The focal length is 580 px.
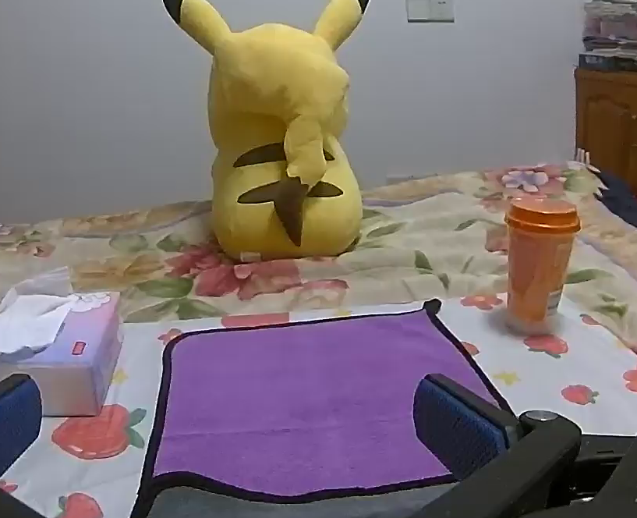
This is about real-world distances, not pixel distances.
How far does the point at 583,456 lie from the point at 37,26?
1.908 m

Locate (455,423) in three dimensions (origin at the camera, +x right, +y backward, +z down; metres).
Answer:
(0.029, -0.115, 0.034)

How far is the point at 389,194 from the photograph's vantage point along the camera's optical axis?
115.8cm

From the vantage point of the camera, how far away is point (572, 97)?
1992mm

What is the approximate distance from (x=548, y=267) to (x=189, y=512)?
0.424m

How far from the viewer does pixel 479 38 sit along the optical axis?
1865mm

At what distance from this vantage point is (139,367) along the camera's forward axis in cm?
54.8

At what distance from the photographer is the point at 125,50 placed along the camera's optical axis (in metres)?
1.665

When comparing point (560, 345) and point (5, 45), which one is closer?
point (560, 345)

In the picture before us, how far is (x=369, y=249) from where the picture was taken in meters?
0.896

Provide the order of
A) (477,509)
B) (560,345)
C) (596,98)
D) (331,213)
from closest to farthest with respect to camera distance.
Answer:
(477,509)
(560,345)
(331,213)
(596,98)

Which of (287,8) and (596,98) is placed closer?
(287,8)

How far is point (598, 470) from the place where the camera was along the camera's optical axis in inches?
3.58

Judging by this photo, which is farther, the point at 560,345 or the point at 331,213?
the point at 331,213

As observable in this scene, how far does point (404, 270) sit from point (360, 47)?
1.208m

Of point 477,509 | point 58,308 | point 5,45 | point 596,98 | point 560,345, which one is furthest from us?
point 596,98

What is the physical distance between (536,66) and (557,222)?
162.1 cm

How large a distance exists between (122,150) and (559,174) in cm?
130.6

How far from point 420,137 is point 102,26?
1.115 meters

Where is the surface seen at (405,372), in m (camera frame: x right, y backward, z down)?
(0.082, -0.533, 0.105)

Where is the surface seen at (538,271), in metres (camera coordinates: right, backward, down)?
(0.230, -0.573, 0.014)

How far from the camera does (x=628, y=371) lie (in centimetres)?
51.3

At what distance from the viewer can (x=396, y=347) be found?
0.580m
